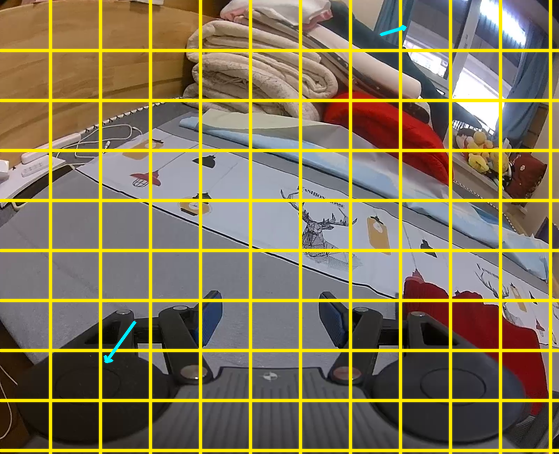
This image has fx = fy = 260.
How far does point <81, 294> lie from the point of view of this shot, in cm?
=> 27.4
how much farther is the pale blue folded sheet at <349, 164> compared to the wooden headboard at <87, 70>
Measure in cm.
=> 34.4
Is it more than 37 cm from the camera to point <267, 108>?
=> yes
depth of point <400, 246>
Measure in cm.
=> 57.4
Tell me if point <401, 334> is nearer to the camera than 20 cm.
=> yes
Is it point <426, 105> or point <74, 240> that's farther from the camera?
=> point <426, 105>
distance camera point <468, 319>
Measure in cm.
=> 41.8
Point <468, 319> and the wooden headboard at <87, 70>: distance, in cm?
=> 112.8
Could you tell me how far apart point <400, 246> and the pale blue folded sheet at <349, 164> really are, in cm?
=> 36.0
